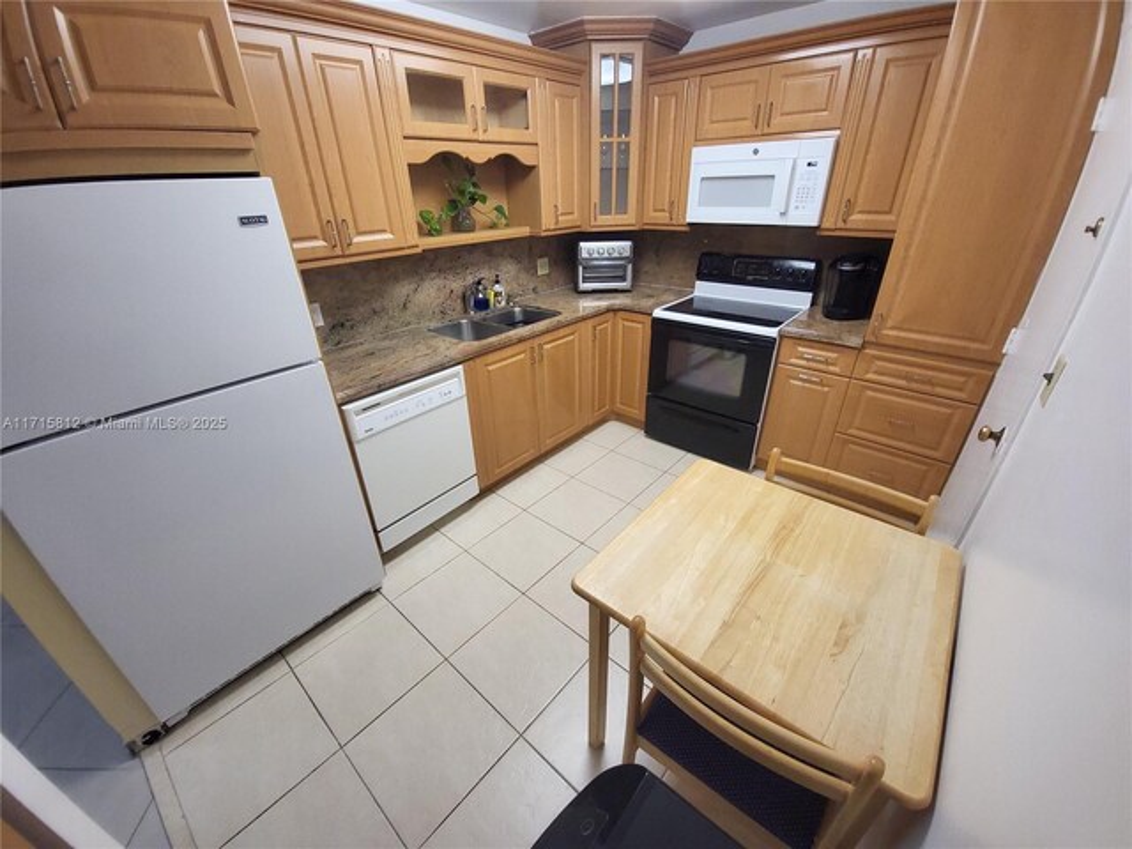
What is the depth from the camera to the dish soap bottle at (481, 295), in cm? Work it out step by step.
Opposite edges: (480, 277), (480, 312)
True span across the line of sight ≈ 21.2 cm
Span in pixels = 312 - 277 = 35 px
Focal length ≈ 440 px
Distance from the camera = focal length * true span / span in pixels = 440 * 21.2 / 35 = 266.5 cm
